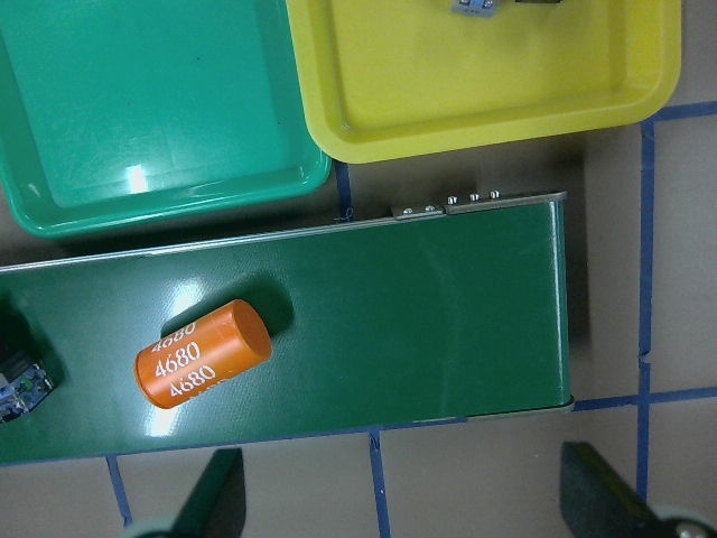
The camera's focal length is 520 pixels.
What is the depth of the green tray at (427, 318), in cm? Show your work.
Actual size ~ 37.7 cm
Edge pixels: (46, 357), (565, 299)
Size in the image = sqrt((565 - 46)**2 + (357 - 299)**2) = 522 px
Depth = focal length * actual size / size in the image = 520 * 37.7 / 522 = 37.6 cm
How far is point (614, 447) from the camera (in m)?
0.466
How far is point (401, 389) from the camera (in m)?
0.380
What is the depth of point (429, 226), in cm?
35.0
